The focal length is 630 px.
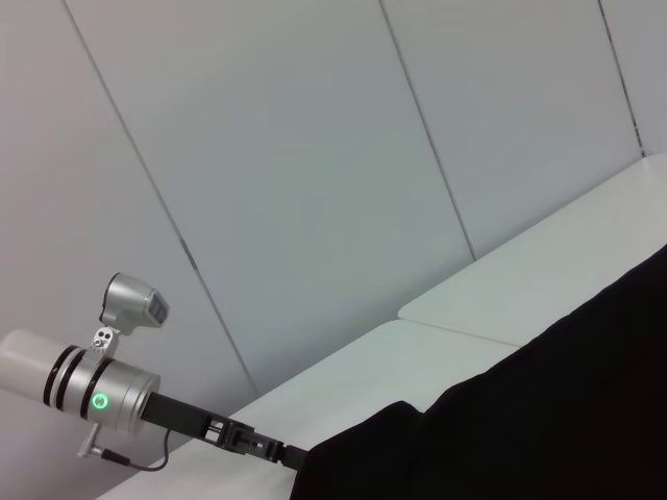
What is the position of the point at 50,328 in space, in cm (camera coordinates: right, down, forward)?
(-36.8, 9.8, 81.0)

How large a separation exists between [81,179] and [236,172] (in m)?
0.194

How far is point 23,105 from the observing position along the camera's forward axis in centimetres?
76.7

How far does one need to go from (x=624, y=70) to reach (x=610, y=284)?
0.518m

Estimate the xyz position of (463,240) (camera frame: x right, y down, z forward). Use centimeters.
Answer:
(19.6, -1.8, 100.2)

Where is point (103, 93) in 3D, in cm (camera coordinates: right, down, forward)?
(-29.6, -19.8, 79.6)

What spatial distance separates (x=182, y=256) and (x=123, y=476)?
297 millimetres

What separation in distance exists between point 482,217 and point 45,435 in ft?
2.290

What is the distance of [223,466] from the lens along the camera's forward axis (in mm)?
705

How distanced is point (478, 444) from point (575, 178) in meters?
0.670

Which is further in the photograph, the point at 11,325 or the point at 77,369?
the point at 11,325

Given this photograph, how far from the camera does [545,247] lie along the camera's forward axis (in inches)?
36.09

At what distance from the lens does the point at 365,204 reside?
0.936 meters

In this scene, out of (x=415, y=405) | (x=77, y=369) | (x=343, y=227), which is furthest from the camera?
(x=343, y=227)

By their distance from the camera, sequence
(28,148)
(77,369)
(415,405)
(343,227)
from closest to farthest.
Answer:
(77,369)
(415,405)
(28,148)
(343,227)

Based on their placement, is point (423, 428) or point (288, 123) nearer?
point (423, 428)

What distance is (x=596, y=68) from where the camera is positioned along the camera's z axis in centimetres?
106.2

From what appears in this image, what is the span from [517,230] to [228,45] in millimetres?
537

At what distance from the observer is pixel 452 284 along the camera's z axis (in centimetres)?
93.4

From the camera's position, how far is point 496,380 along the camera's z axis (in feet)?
2.033

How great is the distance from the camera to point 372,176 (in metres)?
0.935

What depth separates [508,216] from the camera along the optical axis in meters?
1.029

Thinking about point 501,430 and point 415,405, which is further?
point 415,405
